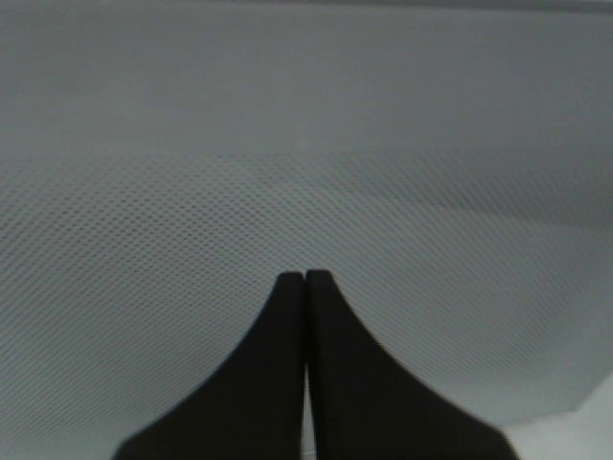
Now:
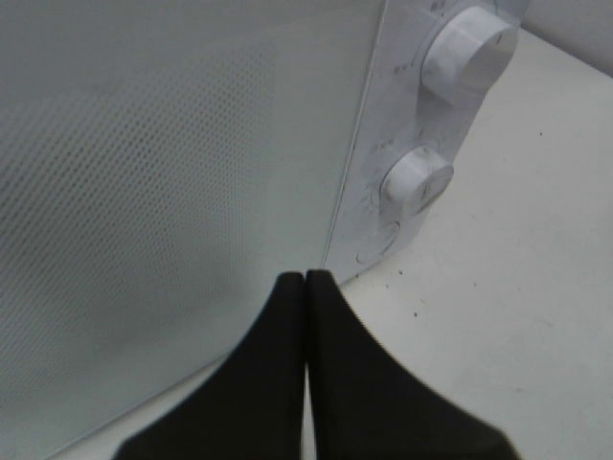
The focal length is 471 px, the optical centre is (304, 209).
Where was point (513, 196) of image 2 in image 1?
out of view
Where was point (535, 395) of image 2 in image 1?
out of view
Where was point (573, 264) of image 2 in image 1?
out of view
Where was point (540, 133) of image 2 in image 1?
out of view
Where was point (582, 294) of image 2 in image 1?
out of view
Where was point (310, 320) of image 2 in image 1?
on the gripper
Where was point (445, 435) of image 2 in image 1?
on the gripper
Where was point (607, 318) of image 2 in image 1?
out of view
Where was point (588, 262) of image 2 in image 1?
out of view
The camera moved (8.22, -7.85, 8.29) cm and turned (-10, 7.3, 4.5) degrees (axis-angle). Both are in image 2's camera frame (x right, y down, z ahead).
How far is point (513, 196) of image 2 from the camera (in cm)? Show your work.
Same point in image 1: out of view, so can't triangulate
Estimated depth ~ 42.2 cm
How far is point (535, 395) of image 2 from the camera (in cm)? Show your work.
Same point in image 1: out of view, so can't triangulate
Estimated depth ~ 28.8 cm
